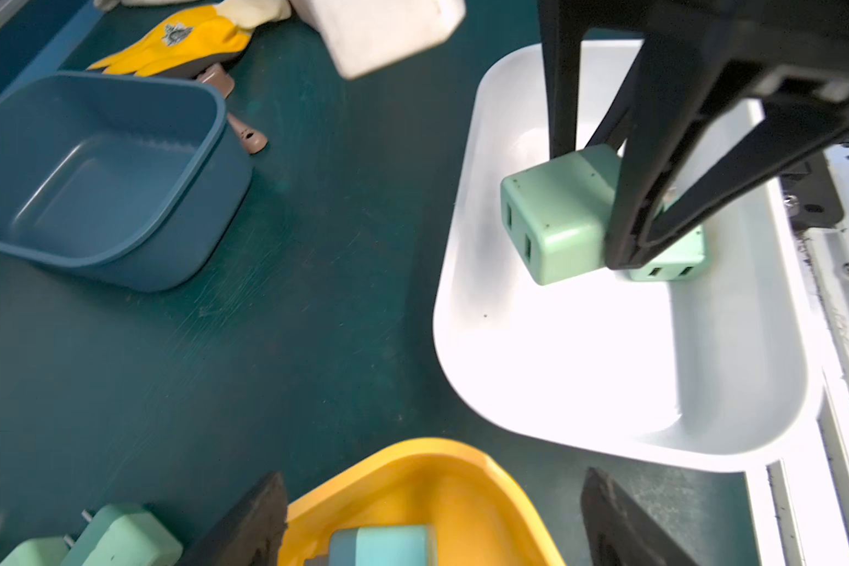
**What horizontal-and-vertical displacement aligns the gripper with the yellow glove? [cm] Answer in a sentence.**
The alignment correction needed for the yellow glove in the end effector's frame is 23.2 cm left and 11.0 cm up.

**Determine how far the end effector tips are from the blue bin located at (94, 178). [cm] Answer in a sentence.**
The blue bin sits 42.1 cm from the gripper's fingertips.

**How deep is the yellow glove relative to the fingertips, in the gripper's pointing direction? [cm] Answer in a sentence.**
Along the gripper's pointing direction, the yellow glove lies ahead of the fingertips by 36.6 cm.

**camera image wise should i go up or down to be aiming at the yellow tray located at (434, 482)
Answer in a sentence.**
Judging by the wrist camera, the tool tip reaches alignment with the yellow tray by moving down.

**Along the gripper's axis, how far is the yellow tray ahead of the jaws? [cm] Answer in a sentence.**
The gripper's remaining advance to be level with the yellow tray is 5.5 cm.

